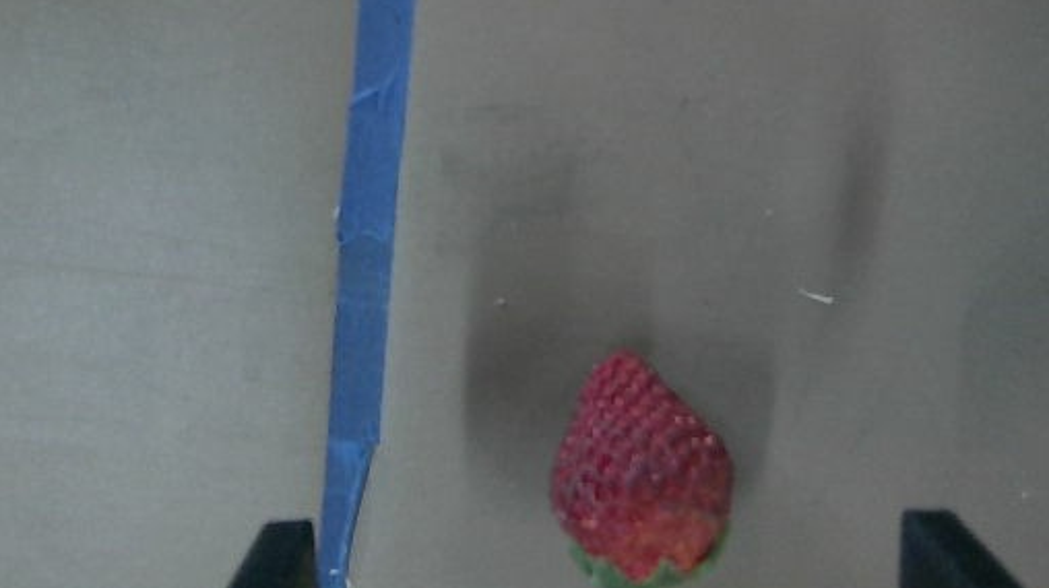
1. Give me the width of the strawberry at <643, 473>, please. Answer in inches.
1.3 inches
2. What's the z-distance of the strawberry at <643, 473> from the camera in inches?
6.2 inches
